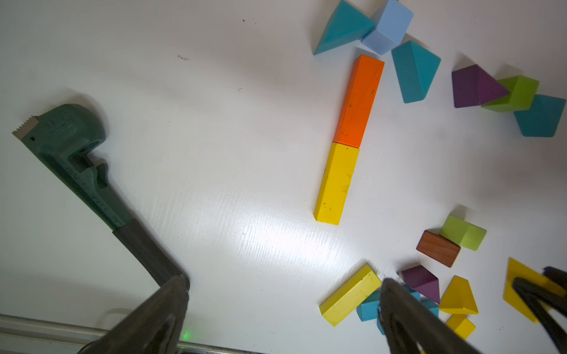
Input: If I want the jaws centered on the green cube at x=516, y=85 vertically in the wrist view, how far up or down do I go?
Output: 2.9 in up
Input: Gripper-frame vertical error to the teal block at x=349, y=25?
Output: 4.8 in up
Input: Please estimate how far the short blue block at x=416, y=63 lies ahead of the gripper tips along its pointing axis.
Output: 6.6 in
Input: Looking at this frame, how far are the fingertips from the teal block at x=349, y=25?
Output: 8.4 in
